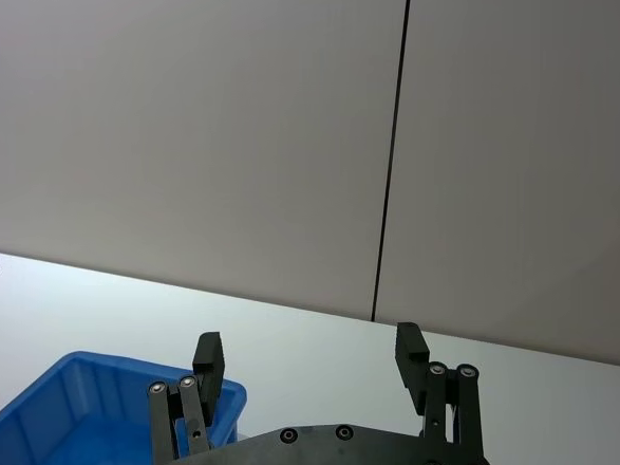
Question: Looking at this photo, what's the depth of the surface at (477, 166)? Reply in plain English.
Answer: I'd say 46.6 centimeters.

Question: Work out how far the surface at (602, 3) is from the camera's viewpoint. Reply in plain English.
Answer: About 38.5 centimeters from the camera.

Question: If you measured from the camera, how much farther would the surface at (248, 345) be than the surface at (331, 398)? Reply in plain English.
Answer: 7.5 centimeters, approximately.

Question: What's the z-distance of the surface at (313, 110) from the camera? Reply in plain English.
Answer: It's roughly 49.2 centimeters from the lens.

Question: How long would a straight line from the surface at (602, 3) to the surface at (477, 166) be? Reply in plain English.
Answer: Just about 17.6 centimeters.

Question: Give me the depth of the surface at (541, 182). Reply in plain English.
Answer: Looks like 45.5 centimeters.

Question: So how far away from us is the surface at (577, 185) in this picture? Reply in plain English.
Answer: The camera is 44.6 centimeters from the surface at (577, 185).

